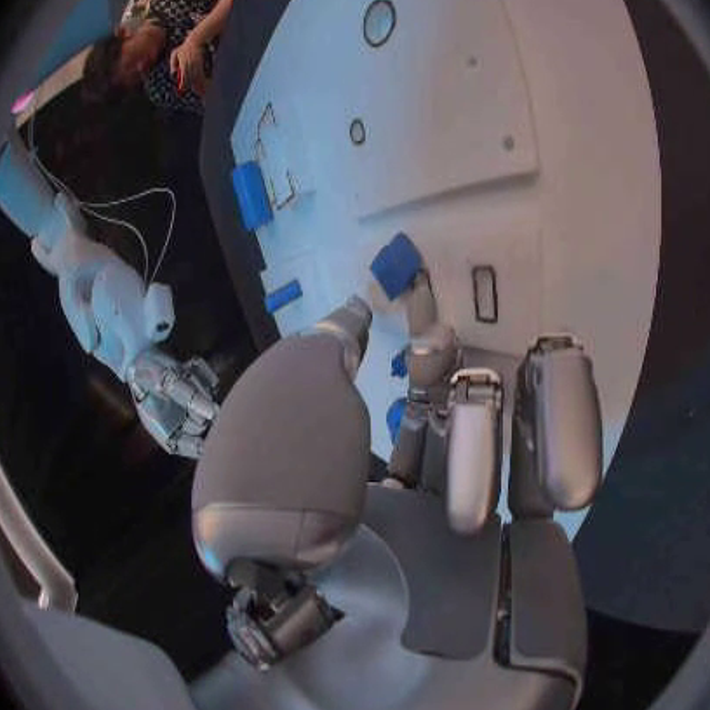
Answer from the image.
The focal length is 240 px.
From the lens, the board at (545, 160) is about 6 centimeters away.
From the lens, pixel (562, 209) is about 6 centimeters away.
From the lens, pixel (380, 199) is about 12 centimeters away.
From the lens, pixel (307, 218) is about 19 centimeters away.
From the lens, pixel (484, 267) is about 9 centimeters away.
